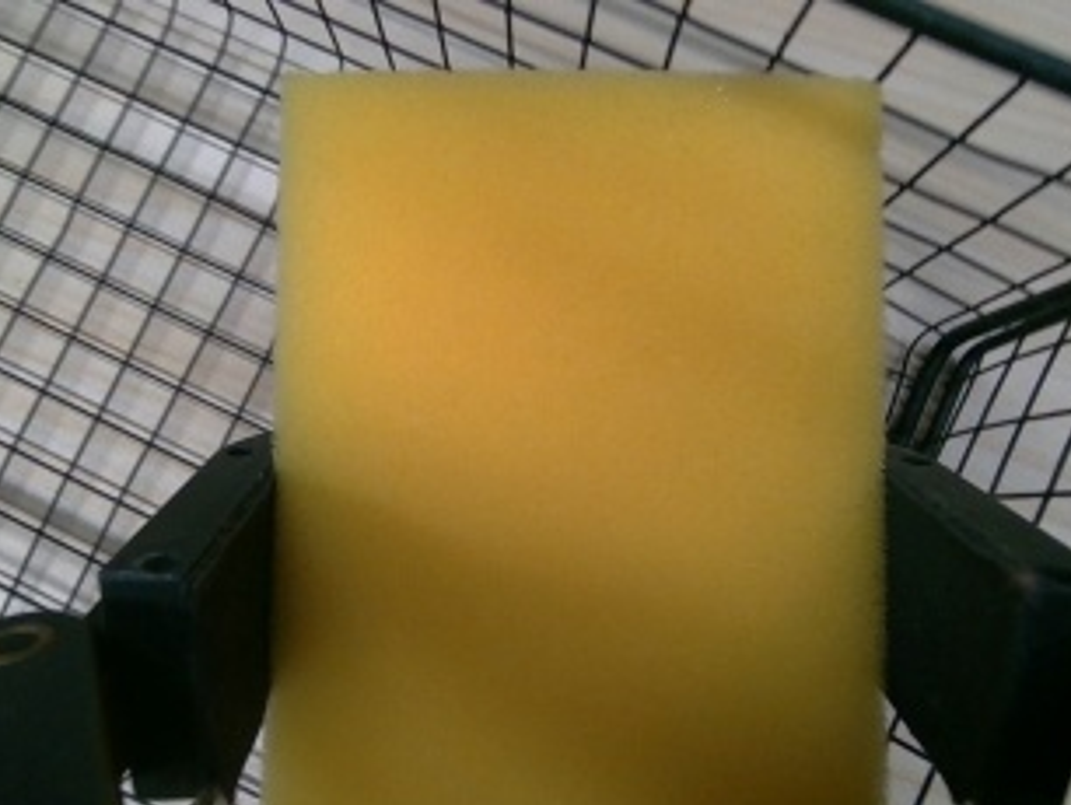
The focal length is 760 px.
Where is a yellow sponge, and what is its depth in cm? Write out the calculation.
Location: (579, 649)
Edge pixels: (278, 456), (880, 456)
Span in pixels = 880 - 278 = 602 px
True span ≈ 6.5 cm
Distance = focal length * true span / span in pixels = 760 * 6.5 / 602 = 8.2 cm
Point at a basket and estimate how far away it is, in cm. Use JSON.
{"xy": [12, 152], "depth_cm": 16.5}
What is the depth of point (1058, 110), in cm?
15.6
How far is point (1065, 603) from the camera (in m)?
0.063
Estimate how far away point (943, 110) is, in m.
0.156
